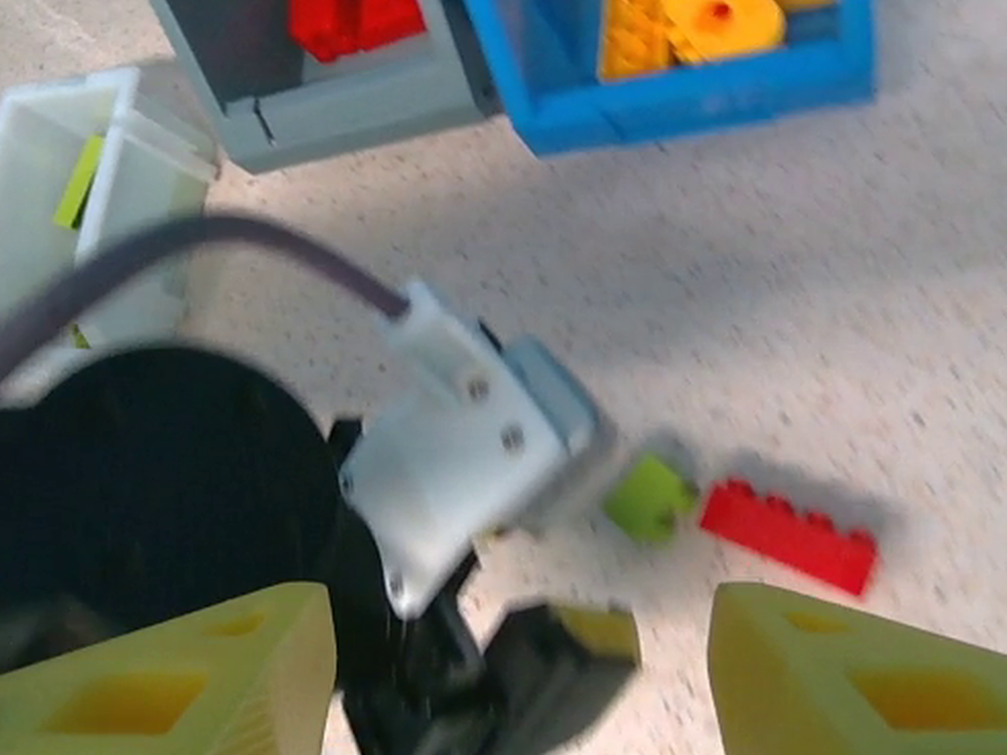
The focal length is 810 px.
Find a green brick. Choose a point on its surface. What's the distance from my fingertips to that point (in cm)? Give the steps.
Where the fingertips would meet: pixel (519, 622), depth ≈ 9.3 cm
Green brick: pixel (649, 497), depth ≈ 32.1 cm
Ahead = object depth − fingertip depth = 32.1 − 9.3 = 22.8 cm
Right of the fingertips ≈ 5.5 cm
Down from the fingertips ≈ 3.5 cm
Straight-line distance = √(ahead² + right² + down²) = √(22.8² + 5.5² + 3.5²) = 23.7 cm
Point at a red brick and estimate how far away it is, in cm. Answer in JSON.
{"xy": [788, 538], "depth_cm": 29.6}
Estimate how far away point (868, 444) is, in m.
0.322
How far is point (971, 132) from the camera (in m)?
0.336
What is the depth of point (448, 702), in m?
0.220
